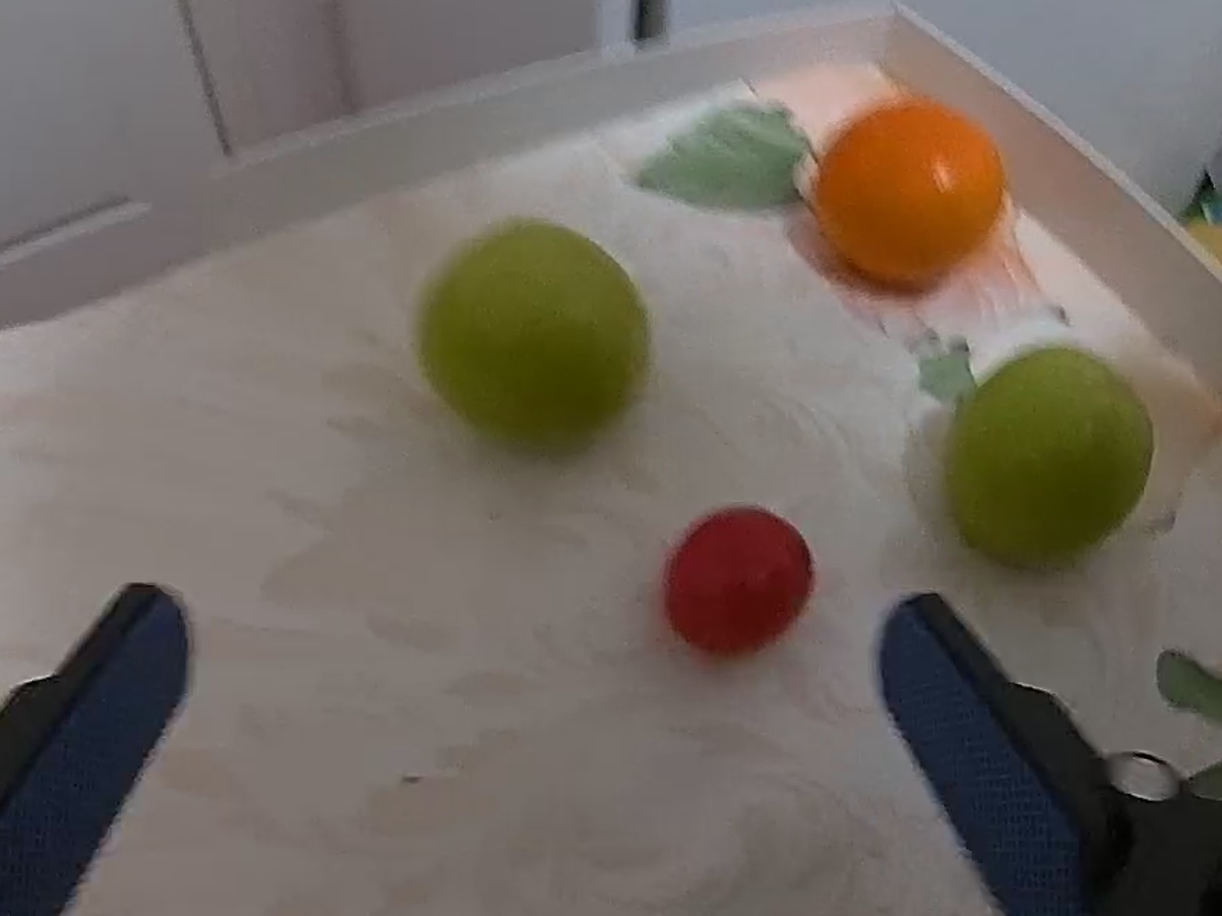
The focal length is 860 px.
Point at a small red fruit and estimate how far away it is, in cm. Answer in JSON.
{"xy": [736, 578], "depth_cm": 16.5}
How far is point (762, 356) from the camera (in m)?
0.233
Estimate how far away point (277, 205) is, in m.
0.255
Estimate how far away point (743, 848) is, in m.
0.149
